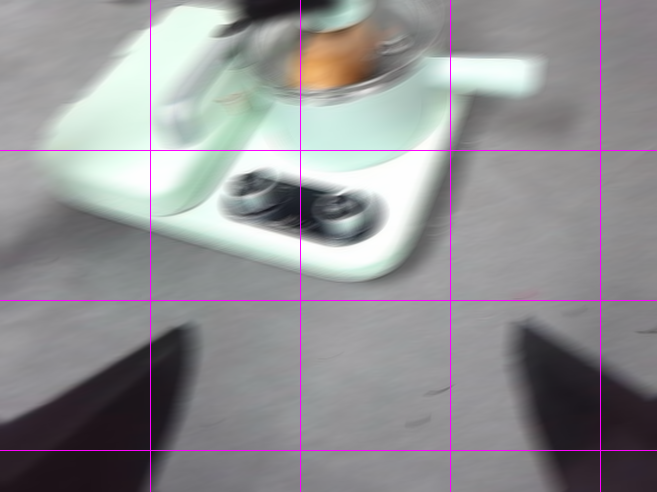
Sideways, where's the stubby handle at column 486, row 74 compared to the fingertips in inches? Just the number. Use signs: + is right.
4.2
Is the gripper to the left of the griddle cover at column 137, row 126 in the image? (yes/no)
No.
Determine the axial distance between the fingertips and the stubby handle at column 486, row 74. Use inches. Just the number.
13.0
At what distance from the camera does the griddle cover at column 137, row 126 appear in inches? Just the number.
19.1
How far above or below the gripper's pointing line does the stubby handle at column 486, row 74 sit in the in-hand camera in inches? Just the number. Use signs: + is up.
0.8
